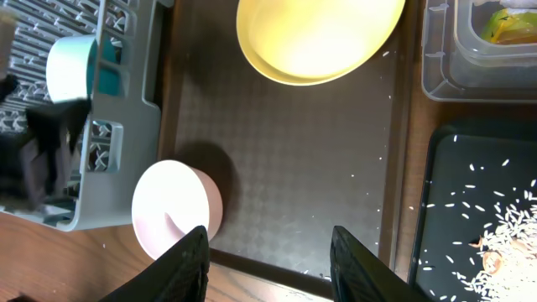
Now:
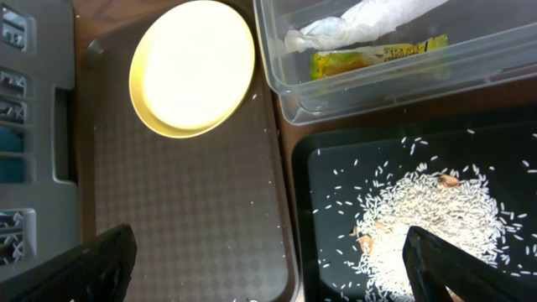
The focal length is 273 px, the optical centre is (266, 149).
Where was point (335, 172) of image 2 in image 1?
[471, 167]
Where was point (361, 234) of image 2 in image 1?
[486, 248]
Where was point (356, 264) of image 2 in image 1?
[468, 279]
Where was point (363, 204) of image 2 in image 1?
[501, 215]
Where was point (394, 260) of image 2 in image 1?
[527, 292]
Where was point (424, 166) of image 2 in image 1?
out of view
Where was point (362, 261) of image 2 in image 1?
[478, 278]
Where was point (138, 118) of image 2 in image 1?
[240, 53]
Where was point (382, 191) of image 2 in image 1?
[534, 207]
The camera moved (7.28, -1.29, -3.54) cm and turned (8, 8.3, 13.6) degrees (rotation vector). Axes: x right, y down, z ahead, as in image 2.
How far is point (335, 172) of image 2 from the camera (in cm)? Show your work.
In image 1: (471, 167)
Lens distortion: small
With the camera's turn undone = (471, 167) rotated by (-8, -8.3, -13.6) degrees = (419, 162)
Disparity in x = 419 - 335 = 84 px
Pixels from centre = 419 - 266 = 153 px
Depth = (focal length * move right - pixels from centre * move ahead) / disparity = (273 * 7.28 - 153 * (-3.54)) / 84 = (1987.44 - (-541.62)) / 84 = 2529.06 / 84 = 30.1 cm
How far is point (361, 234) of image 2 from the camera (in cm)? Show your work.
In image 1: (486, 248)
Lens distortion: small
With the camera's turn undone = (486, 248) rotated by (-8, -8.3, -13.6) degrees = (455, 232)
Disparity in x = 455 - 361 = 94 px
Pixels from centre = 455 - 266 = 189 px
Depth = (focal length * move right - pixels from centre * move ahead) / disparity = (273 * 7.28 - 189 * (-3.54)) / 94 = (1987.44 - (-669.06)) / 94 = 2656.5 / 94 = 28.3 cm
